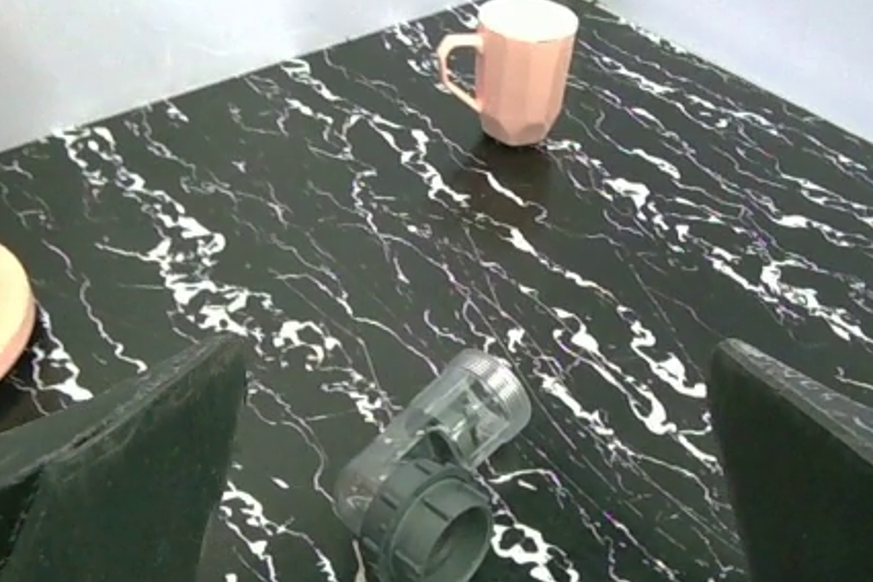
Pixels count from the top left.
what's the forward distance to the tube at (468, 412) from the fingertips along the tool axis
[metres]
0.136 m
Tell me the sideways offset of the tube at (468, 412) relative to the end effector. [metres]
left 0.008 m
